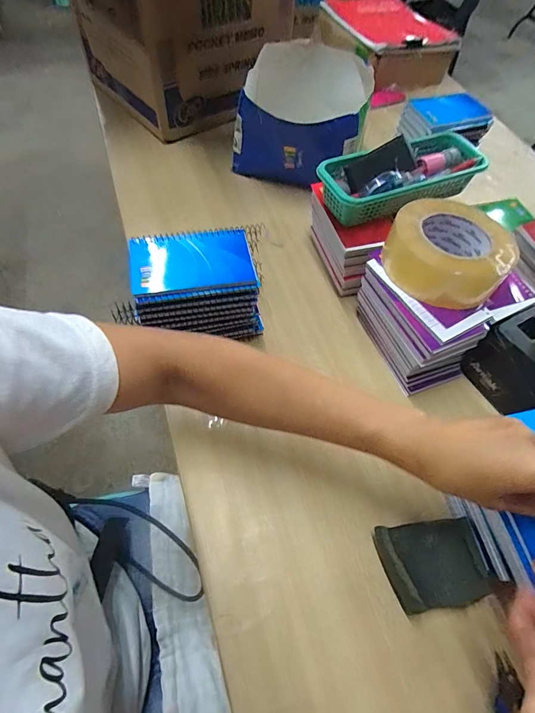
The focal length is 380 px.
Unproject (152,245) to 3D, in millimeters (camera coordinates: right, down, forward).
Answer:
(-129, -125, 430)

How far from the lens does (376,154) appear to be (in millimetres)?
500

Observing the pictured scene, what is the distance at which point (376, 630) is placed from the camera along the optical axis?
0.345 metres

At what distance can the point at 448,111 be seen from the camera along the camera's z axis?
71.2 cm

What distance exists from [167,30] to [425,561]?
38.86 inches

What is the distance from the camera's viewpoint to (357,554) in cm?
38.2

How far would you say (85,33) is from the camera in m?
0.748

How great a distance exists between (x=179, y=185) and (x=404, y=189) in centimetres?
50.4

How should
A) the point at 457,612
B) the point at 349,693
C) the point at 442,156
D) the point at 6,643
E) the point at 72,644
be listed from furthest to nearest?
the point at 442,156 → the point at 457,612 → the point at 349,693 → the point at 72,644 → the point at 6,643

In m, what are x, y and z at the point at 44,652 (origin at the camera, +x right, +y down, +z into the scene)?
(-0.127, 0.170, 0.219)

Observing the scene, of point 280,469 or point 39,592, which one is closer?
point 39,592

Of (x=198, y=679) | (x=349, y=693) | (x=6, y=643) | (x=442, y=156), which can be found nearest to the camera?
(x=6, y=643)

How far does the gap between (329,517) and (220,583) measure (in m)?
0.124

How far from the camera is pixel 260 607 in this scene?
354 mm

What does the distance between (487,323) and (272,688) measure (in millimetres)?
419

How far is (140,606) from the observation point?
1.426ft

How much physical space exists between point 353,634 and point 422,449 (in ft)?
0.626

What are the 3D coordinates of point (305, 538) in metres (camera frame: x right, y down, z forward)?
(0.038, 0.184, 0.384)

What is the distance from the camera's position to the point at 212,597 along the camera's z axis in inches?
14.04

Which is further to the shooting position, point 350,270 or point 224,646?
point 350,270

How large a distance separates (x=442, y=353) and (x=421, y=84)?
82.8 centimetres

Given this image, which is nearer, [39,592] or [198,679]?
[39,592]

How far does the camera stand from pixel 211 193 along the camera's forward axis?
0.808 metres
